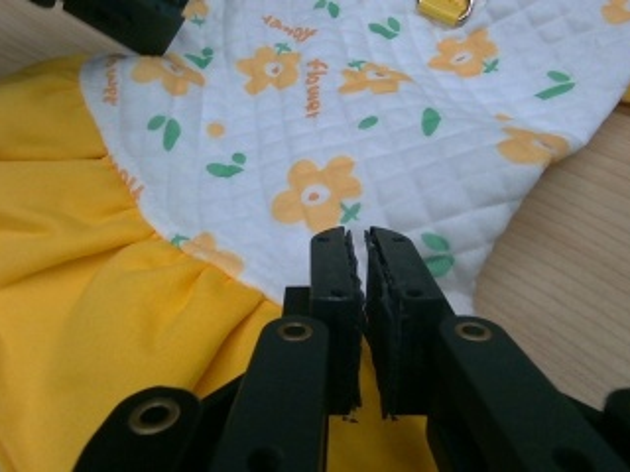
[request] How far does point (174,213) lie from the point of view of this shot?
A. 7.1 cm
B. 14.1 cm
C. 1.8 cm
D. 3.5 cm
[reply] B.
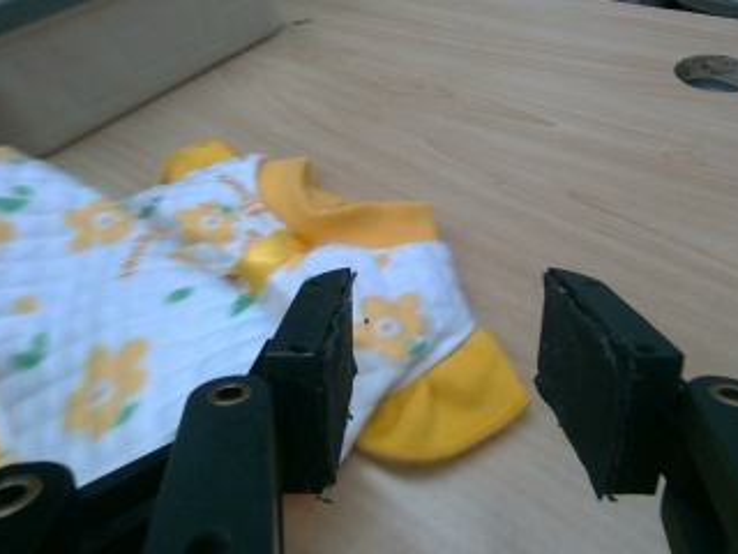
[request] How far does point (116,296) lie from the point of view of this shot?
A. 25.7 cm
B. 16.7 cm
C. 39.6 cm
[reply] B.
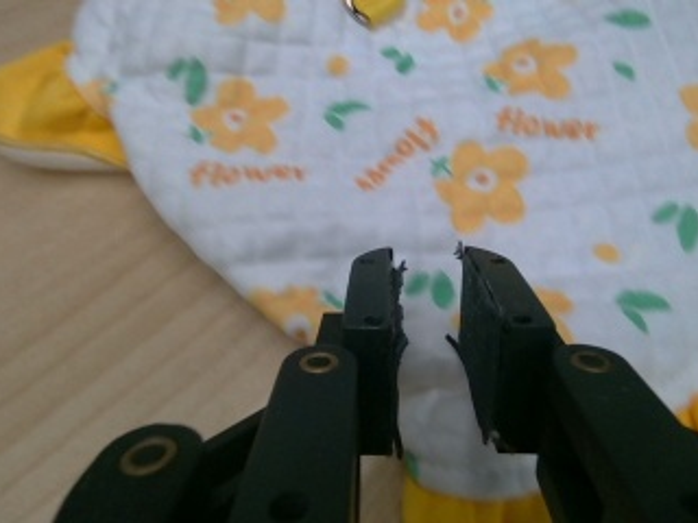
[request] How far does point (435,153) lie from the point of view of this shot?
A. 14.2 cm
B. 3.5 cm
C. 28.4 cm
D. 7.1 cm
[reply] A.
